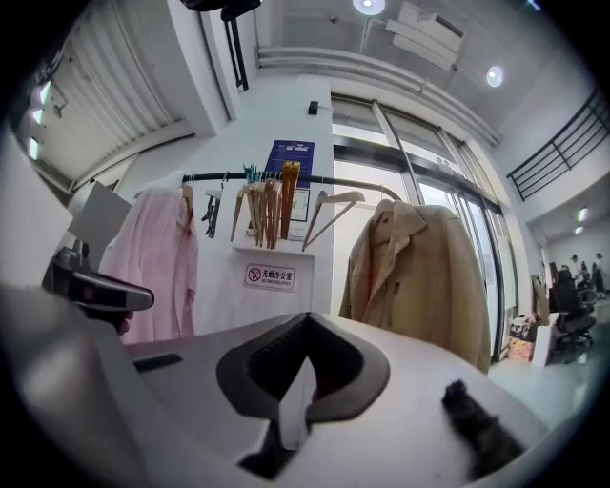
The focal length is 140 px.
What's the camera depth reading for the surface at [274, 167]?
34.0 inches from the camera.
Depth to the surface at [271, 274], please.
Estimated at 27.6 inches.
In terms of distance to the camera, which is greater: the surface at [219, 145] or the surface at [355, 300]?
That's the surface at [219, 145].
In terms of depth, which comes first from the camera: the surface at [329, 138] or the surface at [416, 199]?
The surface at [329, 138] sits closer.
